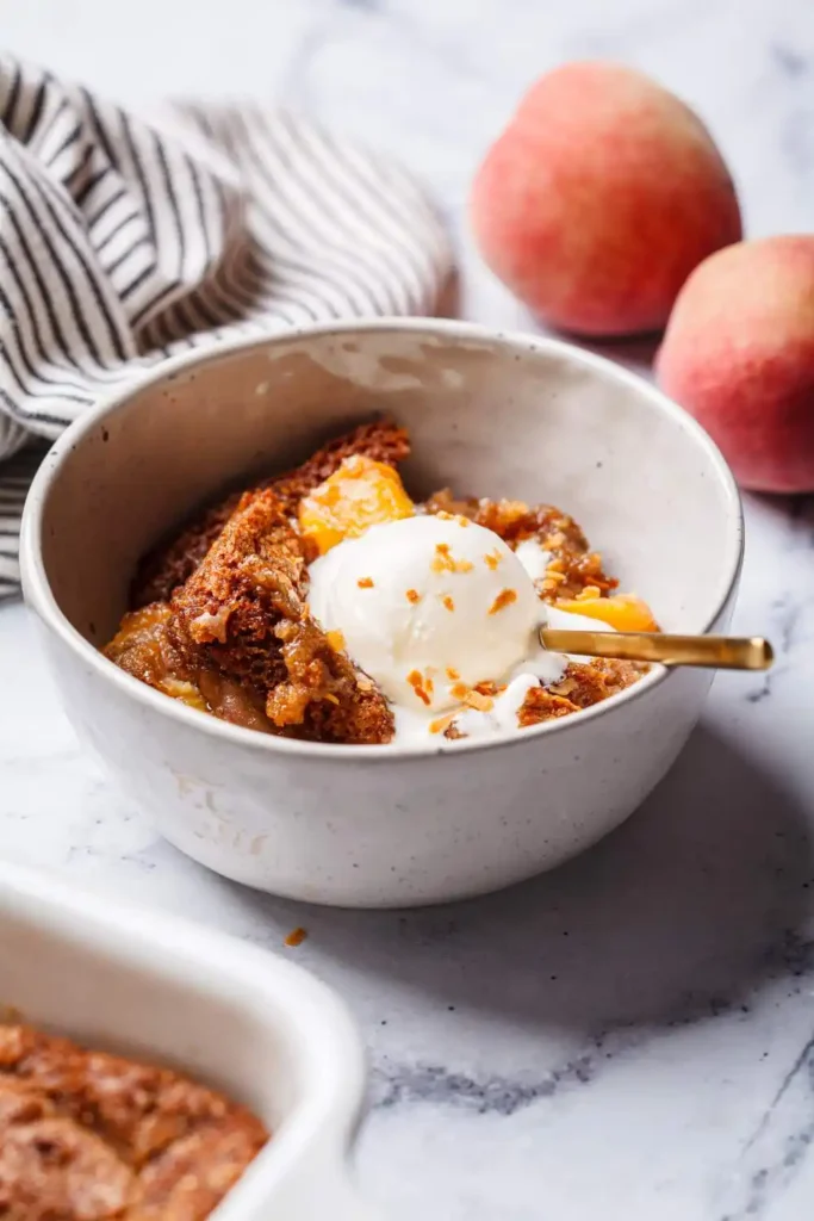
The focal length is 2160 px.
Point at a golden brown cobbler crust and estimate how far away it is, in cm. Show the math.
Position in the image: (273, 632)
Endpoints: (123, 621), (614, 586)
Size in pixels = √((614 - 123)² + (621 - 586)²) = 492 px
Physical size ≈ 10.4 cm
Distance = focal length × physical size / size in pixels = 2160 × 10.4 / 492 = 45.7 cm
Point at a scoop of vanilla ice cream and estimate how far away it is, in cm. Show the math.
Position in the image: (428, 606)
Endpoints: (311, 581), (533, 630)
Size in pixels = √((533 - 311)² + (630 - 581)²) = 227 px
Physical size ≈ 4.9 cm
Distance = focal length × physical size / size in pixels = 2160 × 4.9 / 227 = 46.6 cm
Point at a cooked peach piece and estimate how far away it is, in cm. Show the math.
Position in the image: (353, 502)
Endpoints: (300, 527), (401, 479)
Size in pixels = √((401 - 300)² + (527 - 479)²) = 112 px
Physical size ≈ 2.6 cm
Distance = focal length × physical size / size in pixels = 2160 × 2.6 / 112 = 50.1 cm
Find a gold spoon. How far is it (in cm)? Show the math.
Position in the image: (664, 648)
Endpoints: (540, 638), (774, 657)
Size in pixels = √((774 - 540)² + (657 - 638)²) = 235 px
Physical size ≈ 4.6 cm
Distance = focal length × physical size / size in pixels = 2160 × 4.6 / 235 = 42.3 cm
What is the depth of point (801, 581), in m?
0.531
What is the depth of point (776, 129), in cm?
68.5
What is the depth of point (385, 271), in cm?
59.6
